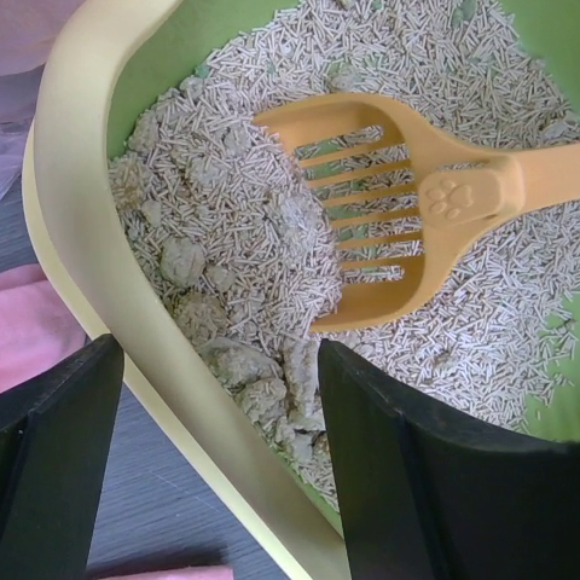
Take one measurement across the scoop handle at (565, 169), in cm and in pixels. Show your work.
Actual size ≈ 1.8 cm
Edge pixels: (561, 146), (570, 199)
Apparent size = √((570 - 561)² + (199 - 146)²) = 54 px
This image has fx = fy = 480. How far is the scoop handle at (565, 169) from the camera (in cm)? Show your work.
Distance from the camera = focal length × actual size / apparent size = 480 × 1.8 / 54 = 16.0 cm
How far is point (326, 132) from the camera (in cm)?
22.6
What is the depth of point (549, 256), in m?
0.25
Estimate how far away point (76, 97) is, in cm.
9.3
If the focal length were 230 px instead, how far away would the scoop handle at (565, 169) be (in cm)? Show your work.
Distance from the camera = focal length × actual size / apparent size = 230 × 1.8 / 54 = 7.7 cm
